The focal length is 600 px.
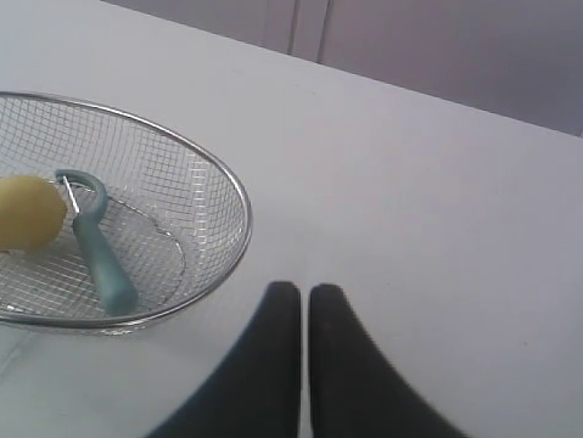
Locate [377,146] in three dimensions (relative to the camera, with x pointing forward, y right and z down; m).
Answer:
(0.644, 0.094, -0.078)

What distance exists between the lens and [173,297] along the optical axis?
461mm

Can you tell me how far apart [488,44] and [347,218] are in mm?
738

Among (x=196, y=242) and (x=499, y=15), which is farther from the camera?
(x=499, y=15)

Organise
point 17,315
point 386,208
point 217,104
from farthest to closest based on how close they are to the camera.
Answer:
point 217,104 → point 386,208 → point 17,315

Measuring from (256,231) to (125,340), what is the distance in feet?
0.478

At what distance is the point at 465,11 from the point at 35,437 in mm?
1007

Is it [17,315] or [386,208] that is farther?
[386,208]

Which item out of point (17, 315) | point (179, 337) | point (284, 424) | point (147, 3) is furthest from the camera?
point (147, 3)

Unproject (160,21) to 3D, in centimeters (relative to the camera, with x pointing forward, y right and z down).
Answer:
(78.3, -17.4, -26.2)

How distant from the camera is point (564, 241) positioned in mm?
572

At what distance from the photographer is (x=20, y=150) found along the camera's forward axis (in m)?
0.527

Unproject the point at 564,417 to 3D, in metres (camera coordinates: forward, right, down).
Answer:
(0.437, 0.193, 0.140)

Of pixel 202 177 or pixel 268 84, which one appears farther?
pixel 268 84

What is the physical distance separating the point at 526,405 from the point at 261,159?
31.8cm

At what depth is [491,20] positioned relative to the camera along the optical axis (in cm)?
109.4

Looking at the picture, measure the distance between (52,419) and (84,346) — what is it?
5.3 cm

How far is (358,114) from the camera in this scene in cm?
68.4

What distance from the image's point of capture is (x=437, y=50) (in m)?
1.160

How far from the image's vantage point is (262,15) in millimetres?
1199

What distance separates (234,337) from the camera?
1.473 ft

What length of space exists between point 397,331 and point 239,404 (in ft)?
1.336

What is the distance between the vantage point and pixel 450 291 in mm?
508
